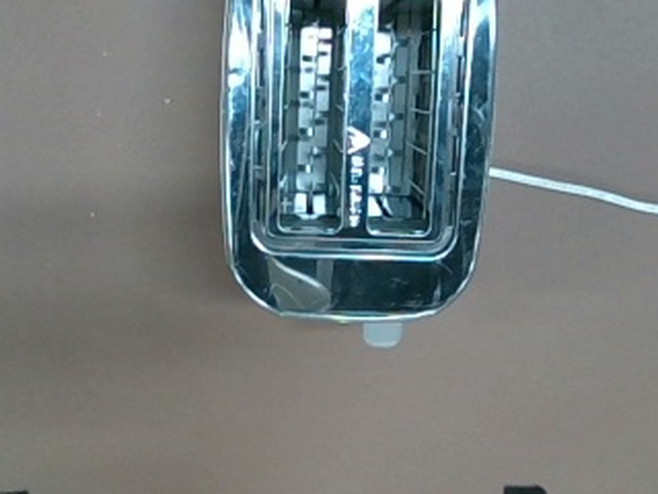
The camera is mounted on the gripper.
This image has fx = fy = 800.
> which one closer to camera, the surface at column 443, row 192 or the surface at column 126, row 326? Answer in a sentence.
Looking at the surface at column 443, row 192 and the surface at column 126, row 326, what sits nearer the lens is the surface at column 443, row 192.
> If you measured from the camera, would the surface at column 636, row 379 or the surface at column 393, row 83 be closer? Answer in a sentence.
Looking at the surface at column 636, row 379 and the surface at column 393, row 83, the camera sits closer to the surface at column 393, row 83.
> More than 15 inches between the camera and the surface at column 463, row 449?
Yes.
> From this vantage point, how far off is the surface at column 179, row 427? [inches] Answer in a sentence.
Seen from the camera, the surface at column 179, row 427 lies at a depth of 26.6 inches.
